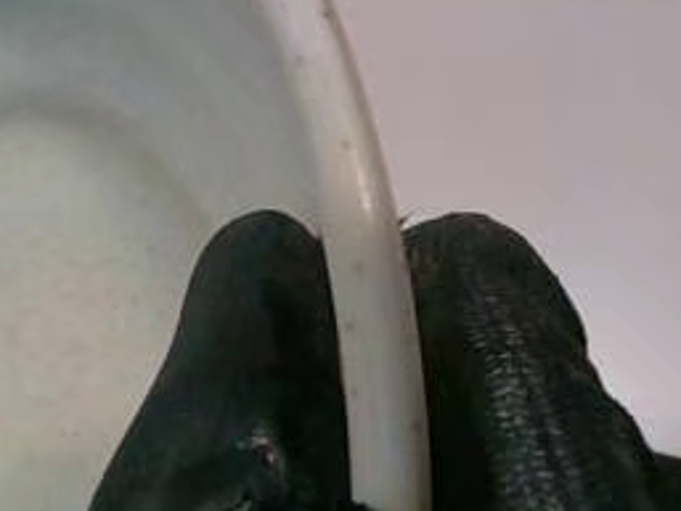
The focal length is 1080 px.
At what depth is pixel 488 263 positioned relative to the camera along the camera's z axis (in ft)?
0.24

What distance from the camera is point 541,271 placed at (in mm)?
76

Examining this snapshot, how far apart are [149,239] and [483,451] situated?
6.1 centimetres

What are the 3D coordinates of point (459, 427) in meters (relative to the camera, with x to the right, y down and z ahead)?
(0.008, 0.011, 0.070)

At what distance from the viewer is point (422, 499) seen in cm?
6.5

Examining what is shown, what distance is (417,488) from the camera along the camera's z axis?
0.06m

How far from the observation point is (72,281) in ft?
0.42

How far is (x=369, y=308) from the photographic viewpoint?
66mm

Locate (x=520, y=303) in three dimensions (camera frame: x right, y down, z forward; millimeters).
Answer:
(12, 3, 71)

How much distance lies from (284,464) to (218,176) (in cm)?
4.9

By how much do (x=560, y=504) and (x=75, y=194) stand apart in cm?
8.1

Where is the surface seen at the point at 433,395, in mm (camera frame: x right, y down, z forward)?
(6, 9, 72)

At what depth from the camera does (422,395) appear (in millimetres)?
66

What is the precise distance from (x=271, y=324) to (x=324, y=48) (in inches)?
0.77

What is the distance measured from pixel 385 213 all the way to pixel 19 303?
0.251 feet

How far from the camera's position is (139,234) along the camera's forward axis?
121 millimetres

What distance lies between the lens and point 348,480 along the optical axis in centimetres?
6.7
